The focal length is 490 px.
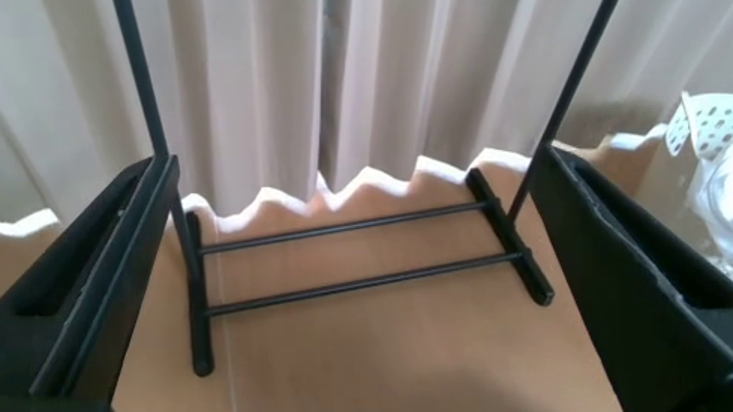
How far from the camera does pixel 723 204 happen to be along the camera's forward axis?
91.2 centimetres

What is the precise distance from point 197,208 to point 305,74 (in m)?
0.466

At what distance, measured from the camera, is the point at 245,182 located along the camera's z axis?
3.841 ft

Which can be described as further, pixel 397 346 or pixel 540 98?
pixel 540 98

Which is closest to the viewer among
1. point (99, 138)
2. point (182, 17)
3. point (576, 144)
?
point (182, 17)

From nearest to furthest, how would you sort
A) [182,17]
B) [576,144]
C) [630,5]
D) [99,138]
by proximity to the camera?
[182,17] → [99,138] → [630,5] → [576,144]

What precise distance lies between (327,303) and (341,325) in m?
0.061

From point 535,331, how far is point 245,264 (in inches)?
25.99

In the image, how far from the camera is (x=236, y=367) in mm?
969

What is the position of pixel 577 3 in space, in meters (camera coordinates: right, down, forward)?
(0.457, -0.443, 1.103)

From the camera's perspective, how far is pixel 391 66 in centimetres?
107.7

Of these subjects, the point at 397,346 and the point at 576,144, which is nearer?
the point at 397,346

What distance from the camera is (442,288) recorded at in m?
1.149

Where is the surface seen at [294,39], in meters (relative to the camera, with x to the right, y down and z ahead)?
(-0.140, -0.320, 0.920)

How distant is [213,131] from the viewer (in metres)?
0.990

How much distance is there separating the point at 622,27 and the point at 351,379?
1016 millimetres

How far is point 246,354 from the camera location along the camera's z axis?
0.991 meters

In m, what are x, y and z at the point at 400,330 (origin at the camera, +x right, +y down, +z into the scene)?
(0.069, 0.264, 1.067)

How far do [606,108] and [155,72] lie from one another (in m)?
1.141

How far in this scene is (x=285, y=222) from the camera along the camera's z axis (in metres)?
1.234

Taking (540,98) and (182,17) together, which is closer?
(182,17)

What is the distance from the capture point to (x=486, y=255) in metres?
1.223

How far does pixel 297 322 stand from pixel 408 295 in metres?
0.257
